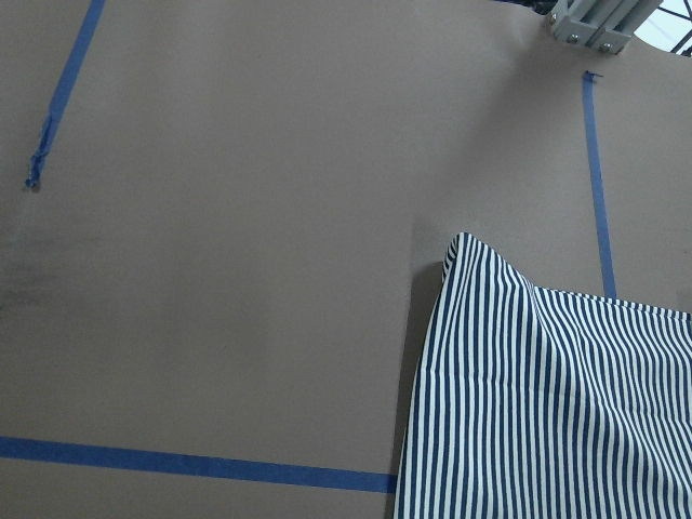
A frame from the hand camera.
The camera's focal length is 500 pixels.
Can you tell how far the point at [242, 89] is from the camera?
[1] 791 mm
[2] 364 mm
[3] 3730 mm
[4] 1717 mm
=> [2] 364 mm
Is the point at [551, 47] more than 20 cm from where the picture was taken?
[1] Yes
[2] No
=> [1] Yes
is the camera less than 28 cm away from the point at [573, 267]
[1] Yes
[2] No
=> [2] No
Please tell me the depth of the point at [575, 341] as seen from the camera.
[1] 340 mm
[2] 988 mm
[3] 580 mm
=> [1] 340 mm
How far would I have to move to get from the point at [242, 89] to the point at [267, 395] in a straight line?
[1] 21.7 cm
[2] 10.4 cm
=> [1] 21.7 cm
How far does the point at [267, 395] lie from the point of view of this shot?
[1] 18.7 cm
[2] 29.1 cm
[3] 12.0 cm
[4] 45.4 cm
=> [2] 29.1 cm
